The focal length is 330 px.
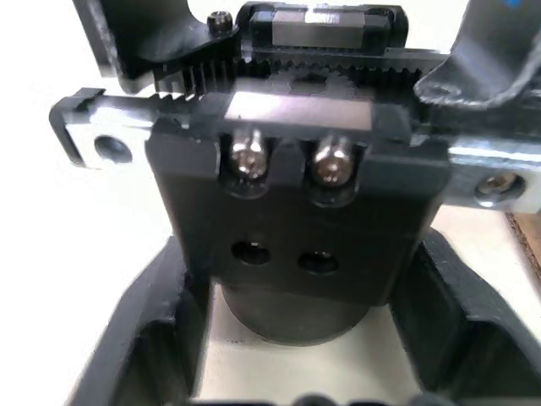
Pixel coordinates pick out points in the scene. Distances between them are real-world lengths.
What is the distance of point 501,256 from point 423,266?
0.195ft

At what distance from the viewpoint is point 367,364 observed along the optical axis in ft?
0.28

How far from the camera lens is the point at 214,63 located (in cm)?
6.6

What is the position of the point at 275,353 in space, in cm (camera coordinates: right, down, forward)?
(0.1, 4.0, 8.8)

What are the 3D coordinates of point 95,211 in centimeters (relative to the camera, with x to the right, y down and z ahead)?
(-6.4, 0.4, 12.3)

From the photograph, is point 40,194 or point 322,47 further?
point 40,194

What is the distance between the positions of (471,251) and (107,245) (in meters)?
0.12

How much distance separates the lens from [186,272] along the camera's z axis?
0.07 metres

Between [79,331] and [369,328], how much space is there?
8.0 centimetres

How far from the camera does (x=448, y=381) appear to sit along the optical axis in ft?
0.20

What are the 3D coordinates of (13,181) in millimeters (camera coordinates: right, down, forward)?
(-106, -8, 137)

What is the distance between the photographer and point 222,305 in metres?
0.10

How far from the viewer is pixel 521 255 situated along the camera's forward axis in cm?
10.5

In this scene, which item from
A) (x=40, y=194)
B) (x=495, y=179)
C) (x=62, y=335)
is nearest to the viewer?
(x=495, y=179)

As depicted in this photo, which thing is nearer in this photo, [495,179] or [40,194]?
[495,179]

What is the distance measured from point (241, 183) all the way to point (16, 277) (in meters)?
0.10

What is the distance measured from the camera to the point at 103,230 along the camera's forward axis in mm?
117

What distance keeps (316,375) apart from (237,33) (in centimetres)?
8.2

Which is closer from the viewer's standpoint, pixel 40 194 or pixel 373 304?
pixel 373 304

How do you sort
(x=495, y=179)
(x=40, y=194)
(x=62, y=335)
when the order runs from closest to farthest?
1. (x=495, y=179)
2. (x=62, y=335)
3. (x=40, y=194)

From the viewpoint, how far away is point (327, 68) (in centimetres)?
6.4

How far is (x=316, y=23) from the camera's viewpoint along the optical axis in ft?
0.22

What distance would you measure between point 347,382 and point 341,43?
79 mm
